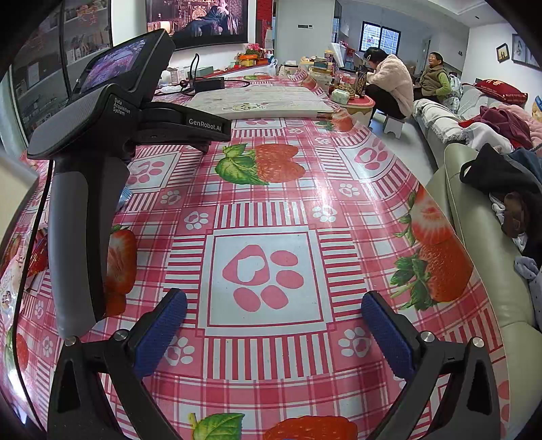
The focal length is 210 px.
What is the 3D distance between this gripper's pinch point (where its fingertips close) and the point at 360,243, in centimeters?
6.5

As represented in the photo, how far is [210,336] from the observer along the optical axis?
0.098m

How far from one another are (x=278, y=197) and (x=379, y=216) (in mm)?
82

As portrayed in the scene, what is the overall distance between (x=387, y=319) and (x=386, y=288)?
0.042m

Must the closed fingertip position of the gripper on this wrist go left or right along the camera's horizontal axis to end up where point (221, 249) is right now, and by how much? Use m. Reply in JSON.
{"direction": "left", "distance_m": 0.035}

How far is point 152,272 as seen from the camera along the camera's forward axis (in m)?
0.120

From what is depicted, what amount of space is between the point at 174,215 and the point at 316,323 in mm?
128

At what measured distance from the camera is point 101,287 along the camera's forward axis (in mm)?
89

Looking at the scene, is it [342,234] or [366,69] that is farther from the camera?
[366,69]

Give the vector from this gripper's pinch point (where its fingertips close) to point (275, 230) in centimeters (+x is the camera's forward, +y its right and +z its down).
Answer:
(1.4, 0.1, -3.7)

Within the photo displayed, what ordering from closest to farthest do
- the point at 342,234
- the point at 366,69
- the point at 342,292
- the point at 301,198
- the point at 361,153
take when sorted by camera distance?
the point at 342,292 < the point at 342,234 < the point at 301,198 < the point at 361,153 < the point at 366,69

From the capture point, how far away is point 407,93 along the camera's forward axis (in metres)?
1.175

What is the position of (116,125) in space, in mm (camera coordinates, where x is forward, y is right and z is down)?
(67, -72, -49)

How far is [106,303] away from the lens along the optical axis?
10.2cm

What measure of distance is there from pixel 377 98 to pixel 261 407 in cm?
185.5

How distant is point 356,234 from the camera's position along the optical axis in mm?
140

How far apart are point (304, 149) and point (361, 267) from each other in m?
0.144

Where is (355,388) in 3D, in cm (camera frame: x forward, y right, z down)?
(7.8, 4.2, 7.9)

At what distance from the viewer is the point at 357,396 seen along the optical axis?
0.244 feet

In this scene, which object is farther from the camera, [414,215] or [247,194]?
[247,194]

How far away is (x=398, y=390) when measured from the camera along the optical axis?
72 mm

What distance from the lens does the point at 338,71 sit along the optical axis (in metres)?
0.993

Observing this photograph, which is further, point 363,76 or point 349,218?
point 363,76

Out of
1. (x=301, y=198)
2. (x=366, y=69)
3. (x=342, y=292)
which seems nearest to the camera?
(x=342, y=292)

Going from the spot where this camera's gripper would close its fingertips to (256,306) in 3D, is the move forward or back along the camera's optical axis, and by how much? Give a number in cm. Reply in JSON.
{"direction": "back", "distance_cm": 1.9}

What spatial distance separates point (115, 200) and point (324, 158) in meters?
0.189

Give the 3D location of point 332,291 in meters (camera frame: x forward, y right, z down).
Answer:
(0.114, 0.035, 0.035)
